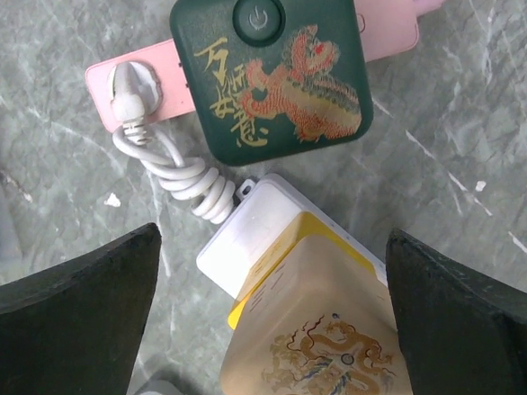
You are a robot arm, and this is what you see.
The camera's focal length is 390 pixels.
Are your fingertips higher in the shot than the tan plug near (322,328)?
yes
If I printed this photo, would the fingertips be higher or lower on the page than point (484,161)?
lower
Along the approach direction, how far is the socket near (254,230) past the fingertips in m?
0.042 m
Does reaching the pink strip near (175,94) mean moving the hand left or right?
left
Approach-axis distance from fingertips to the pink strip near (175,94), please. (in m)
0.113 m
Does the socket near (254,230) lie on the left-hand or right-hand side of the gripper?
left
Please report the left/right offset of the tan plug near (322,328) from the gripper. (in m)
right 0.018 m
